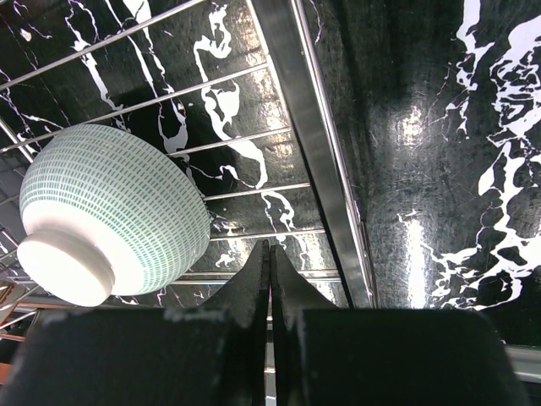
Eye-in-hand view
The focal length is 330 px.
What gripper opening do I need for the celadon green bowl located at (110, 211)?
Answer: That'd be about 3.8 in.
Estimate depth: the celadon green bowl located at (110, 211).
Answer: About 6.3 in.
